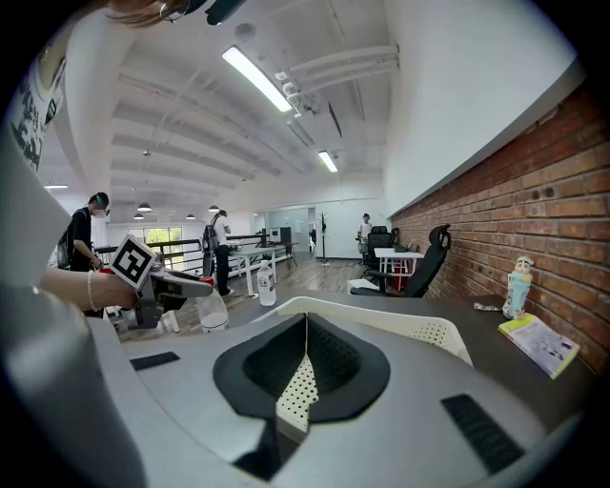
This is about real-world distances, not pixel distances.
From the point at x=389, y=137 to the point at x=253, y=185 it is 533 centimetres.
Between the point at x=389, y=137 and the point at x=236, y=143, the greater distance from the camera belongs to the point at x=236, y=143.
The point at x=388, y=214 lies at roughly 369 centimetres from the camera.
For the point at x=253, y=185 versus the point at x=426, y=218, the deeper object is the point at x=253, y=185.
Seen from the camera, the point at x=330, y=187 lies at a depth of 490 centimetres.
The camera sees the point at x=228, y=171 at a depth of 438 centimetres.
